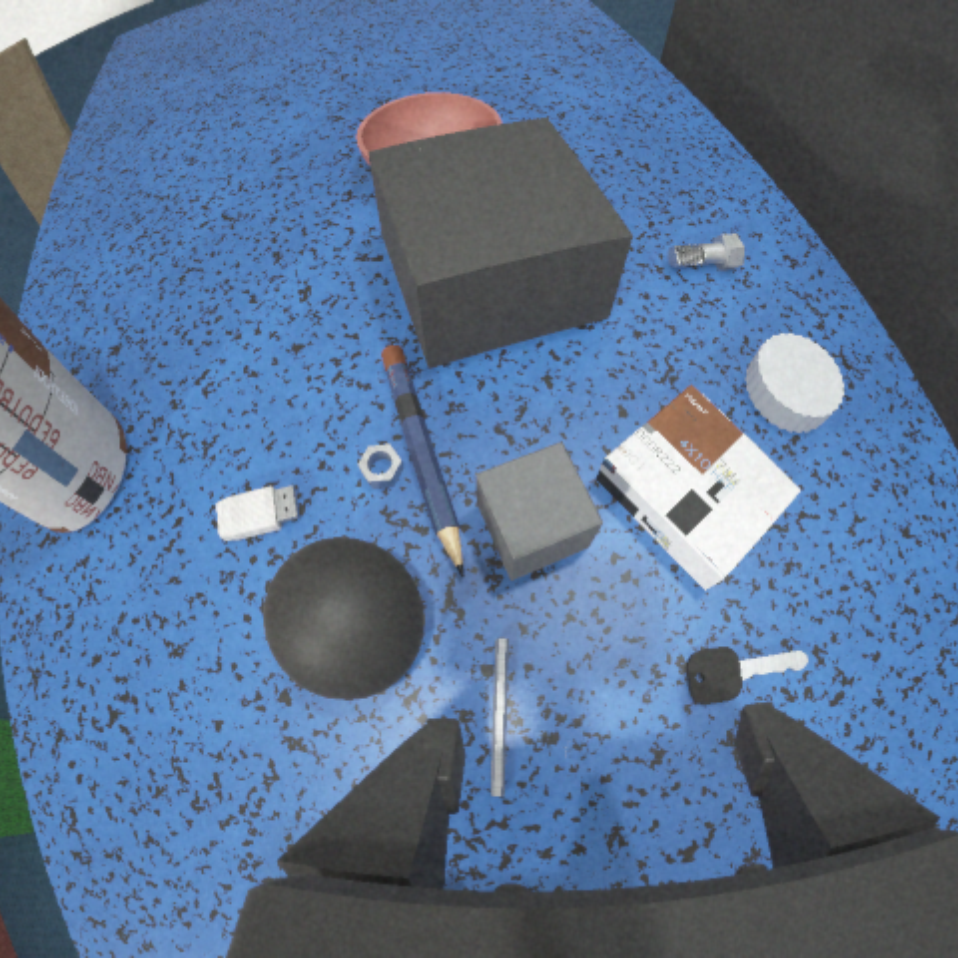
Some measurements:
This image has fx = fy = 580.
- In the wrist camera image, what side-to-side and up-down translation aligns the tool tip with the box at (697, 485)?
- Right: 4.8cm; up: 0.7cm
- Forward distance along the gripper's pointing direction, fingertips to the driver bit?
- 6.3cm
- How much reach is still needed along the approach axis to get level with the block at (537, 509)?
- 9.5cm
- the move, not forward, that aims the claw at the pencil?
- Left: 6.2cm; up: 1.6cm
